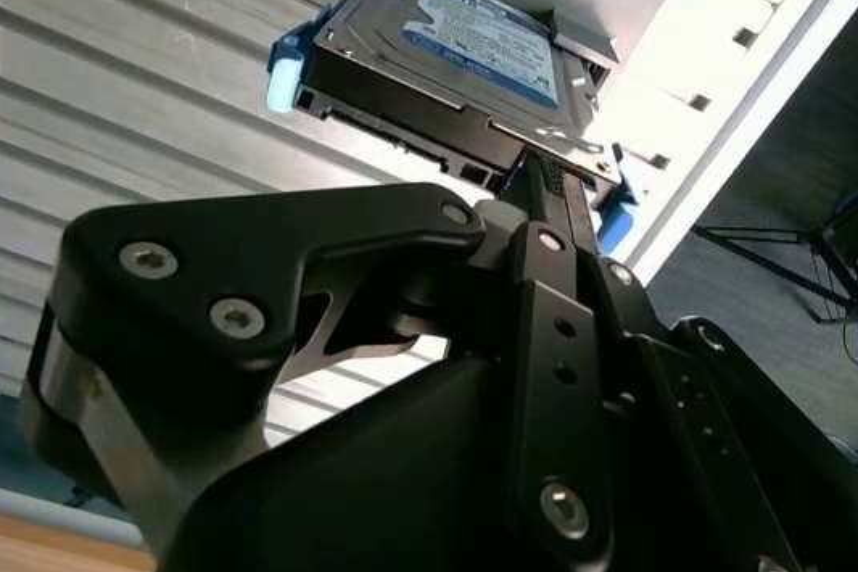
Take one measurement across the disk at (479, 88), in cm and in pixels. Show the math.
Physical size ≈ 8.9 cm
Edge pixels: (326, 23), (586, 133)
Size in pixels = √((586 − 326)² + (133 − 23)²) = 282 px
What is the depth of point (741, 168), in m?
1.234
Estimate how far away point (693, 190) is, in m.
0.372
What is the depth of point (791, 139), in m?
1.206
